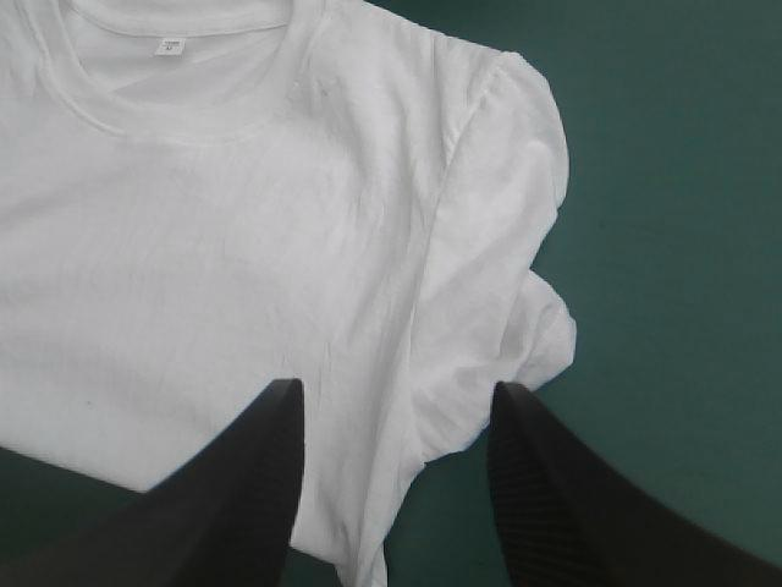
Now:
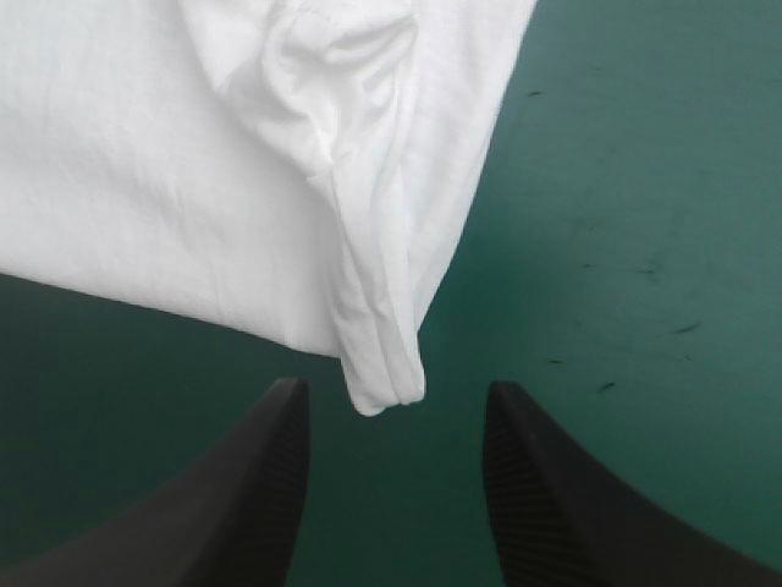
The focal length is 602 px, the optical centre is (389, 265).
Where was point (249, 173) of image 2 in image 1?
hidden
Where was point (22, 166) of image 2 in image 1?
[143, 409]
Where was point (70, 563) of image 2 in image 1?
on the gripper
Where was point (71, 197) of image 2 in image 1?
[170, 430]
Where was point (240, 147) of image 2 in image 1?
hidden
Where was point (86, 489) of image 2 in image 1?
out of view
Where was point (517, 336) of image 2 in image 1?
[454, 540]
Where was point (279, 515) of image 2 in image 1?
on the gripper
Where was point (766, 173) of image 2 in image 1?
[606, 430]
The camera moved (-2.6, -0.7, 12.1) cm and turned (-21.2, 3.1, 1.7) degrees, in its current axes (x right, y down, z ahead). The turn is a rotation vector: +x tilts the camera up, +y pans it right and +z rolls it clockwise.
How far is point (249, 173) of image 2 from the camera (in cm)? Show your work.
Same point in image 1: hidden, so can't triangulate
Estimated depth ≈ 19.8 cm
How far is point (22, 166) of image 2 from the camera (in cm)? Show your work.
Same point in image 1: (143, 409)
Lens distortion: small
Without the rotation = (143, 409) rotated by (21.2, -3.1, -1.7) degrees = (111, 192)
Disparity in x = 111 - 22 = 89 px
Pixels from centre = 111 - 389 = -278 px
Depth = (focal length × move right - pixels from centre × move ahead) / disparity = (602 × (-2.6) - (-278) × 12.1) / 89 = (-1565.2 - (-3363.8)) / 89 = 1798.6 / 89 = 20.2 cm
